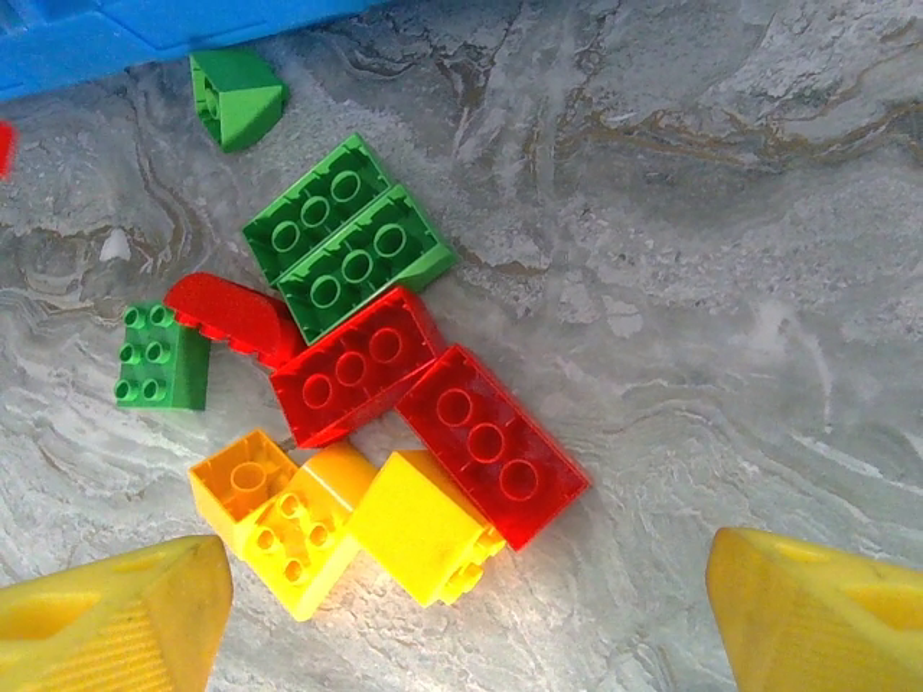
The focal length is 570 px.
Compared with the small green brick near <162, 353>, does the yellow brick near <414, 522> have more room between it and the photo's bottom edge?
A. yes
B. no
B
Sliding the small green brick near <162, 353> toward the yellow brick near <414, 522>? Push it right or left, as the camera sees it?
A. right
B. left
A
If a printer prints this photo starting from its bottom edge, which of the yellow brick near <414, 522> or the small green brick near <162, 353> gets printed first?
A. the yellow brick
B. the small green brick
A
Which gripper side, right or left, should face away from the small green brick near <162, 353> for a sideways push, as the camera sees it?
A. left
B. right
B
